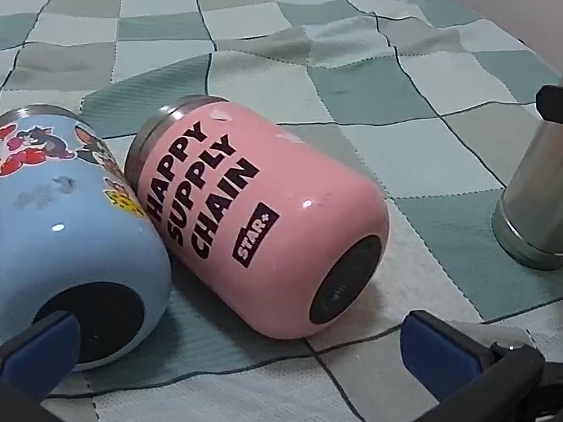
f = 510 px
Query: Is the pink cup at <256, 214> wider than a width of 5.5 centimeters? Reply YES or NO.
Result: YES
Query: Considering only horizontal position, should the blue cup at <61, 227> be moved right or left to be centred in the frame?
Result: right
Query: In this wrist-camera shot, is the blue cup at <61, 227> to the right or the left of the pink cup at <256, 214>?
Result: left
